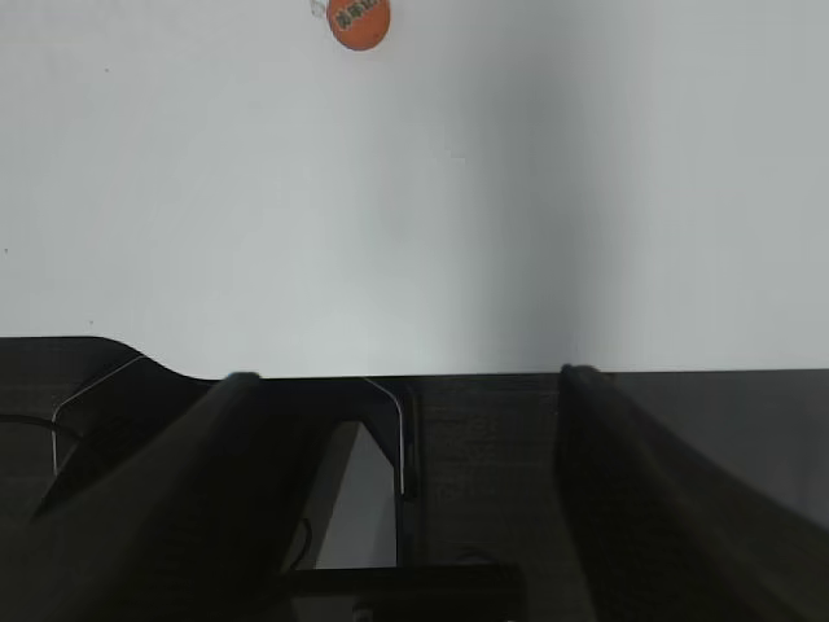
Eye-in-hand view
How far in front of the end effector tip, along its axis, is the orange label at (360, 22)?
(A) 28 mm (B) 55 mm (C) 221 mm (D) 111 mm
C
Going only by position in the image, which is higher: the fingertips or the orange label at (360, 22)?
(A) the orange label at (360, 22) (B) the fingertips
A
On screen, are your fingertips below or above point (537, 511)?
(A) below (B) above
B
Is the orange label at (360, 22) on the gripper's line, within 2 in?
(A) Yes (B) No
B
